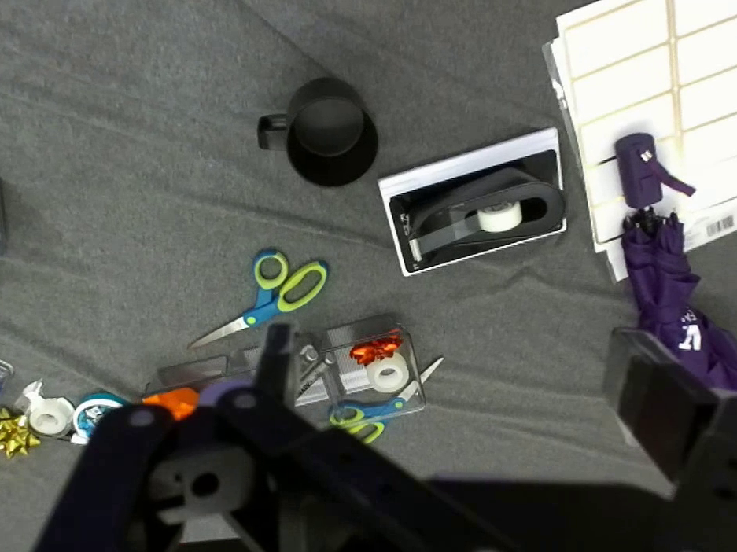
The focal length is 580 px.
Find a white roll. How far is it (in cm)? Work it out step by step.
Pixel: (499, 217)
Opposite edges: (478, 223), (521, 212)
Apparent size = sqrt((521 - 478)^2 + (223 - 212)^2) = 44 px
Real size: about 4.4 cm
Distance from the camera = focal length * real size / apparent size = 580 * 4.4 / 44 = 58.0 cm
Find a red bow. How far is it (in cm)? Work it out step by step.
Pixel: (373, 351)
Opposite edges: (352, 357), (399, 345)
Apparent size = sqrt((399 - 352)^2 + (357 - 345)^2) = 49 px
Real size: about 6.1 cm
Distance from the camera = focal length * real size / apparent size = 580 * 6.1 / 49 = 72.2 cm
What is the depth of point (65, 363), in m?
0.73
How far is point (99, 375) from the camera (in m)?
0.75
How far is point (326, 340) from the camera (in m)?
0.74
